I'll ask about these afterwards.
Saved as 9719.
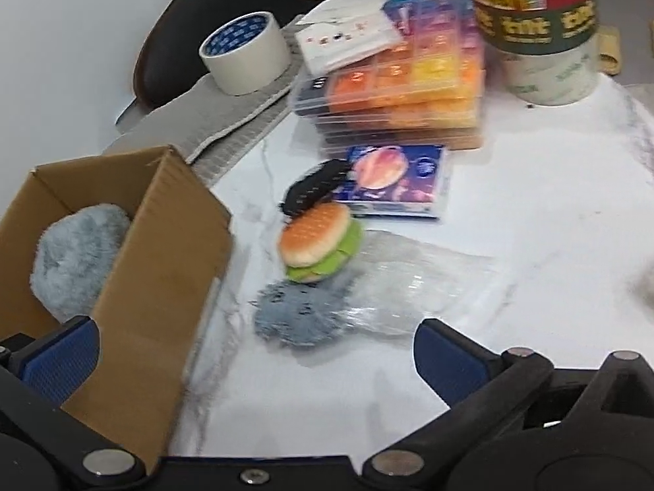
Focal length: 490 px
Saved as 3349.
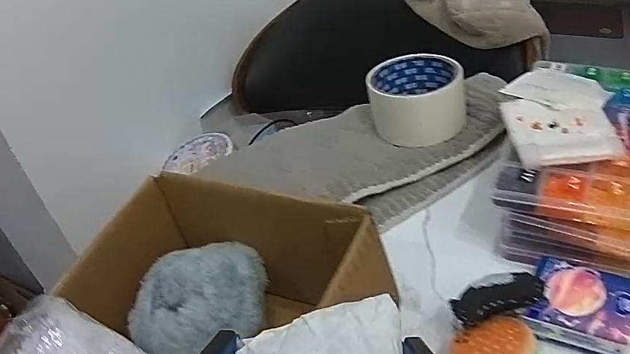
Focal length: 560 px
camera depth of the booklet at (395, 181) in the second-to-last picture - 31.0 centimeters
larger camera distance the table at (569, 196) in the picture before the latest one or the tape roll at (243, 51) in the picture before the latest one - The tape roll
